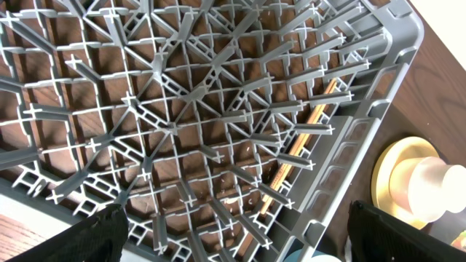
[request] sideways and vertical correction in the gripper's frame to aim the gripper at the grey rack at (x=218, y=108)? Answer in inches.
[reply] left: 0.8 inches, then down: 1.7 inches
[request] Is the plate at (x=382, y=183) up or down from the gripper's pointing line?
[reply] down
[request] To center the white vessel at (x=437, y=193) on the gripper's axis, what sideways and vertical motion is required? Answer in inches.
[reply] right: 12.7 inches, then down: 7.1 inches
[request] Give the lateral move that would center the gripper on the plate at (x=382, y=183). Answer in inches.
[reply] right: 10.5 inches
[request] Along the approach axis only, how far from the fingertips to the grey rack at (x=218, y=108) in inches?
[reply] 9.4 inches
